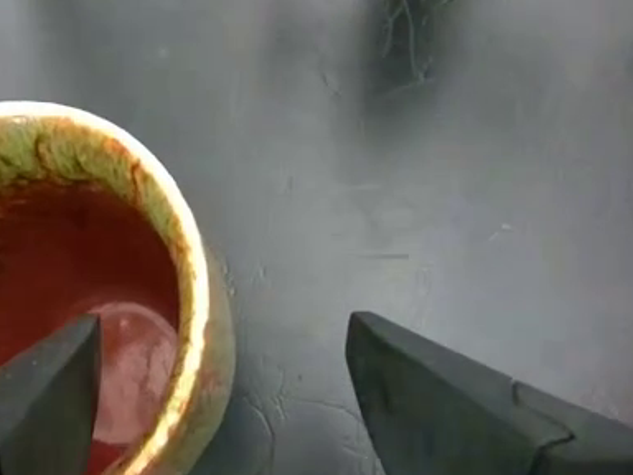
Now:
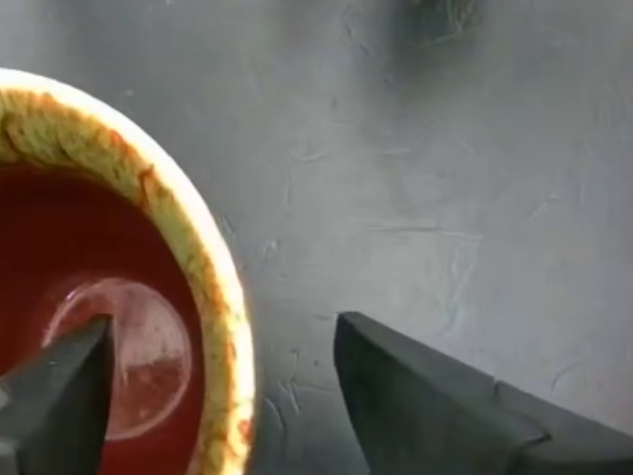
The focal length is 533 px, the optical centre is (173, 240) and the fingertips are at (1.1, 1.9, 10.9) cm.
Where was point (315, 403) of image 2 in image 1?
[301, 413]
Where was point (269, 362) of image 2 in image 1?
[258, 378]
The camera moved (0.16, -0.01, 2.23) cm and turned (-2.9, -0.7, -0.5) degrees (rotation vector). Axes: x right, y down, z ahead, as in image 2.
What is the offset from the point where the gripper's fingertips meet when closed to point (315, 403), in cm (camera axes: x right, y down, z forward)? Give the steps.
Match in image 1: (301, 413)
Lens distortion: small
Corrected for the turn = (301, 413) rotated by (2.9, 0.7, 0.5) degrees = (305, 385)
Parallax in y = 385 - 403 = -18 px
Pixels from centre = 385 - 240 = 145 px
Depth = (focal length × move down - pixels from centre × move ahead) / parallax = (533 × (-0.01) - 145 × 2.23) / (-18) = (-5.33 - 323.35) / (-18) = -328.68 / (-18) = 18.3 cm
Right of the camera = (x - centre x) × depth / focal length = (315 - 173) × 18.3 / 533 = 4.9 cm
Down from the camera = (y - centre y) × depth / focal length = (403 - 240) × 18.3 / 533 = 5.6 cm
From the fingertips = (right, down, depth) - fingertips = (4.9, 5.6, 18.3) - (1.1, 1.9, 10.9) = (3.8, 3.7, 7.4) cm
Would the fingertips close on that exact spot? no
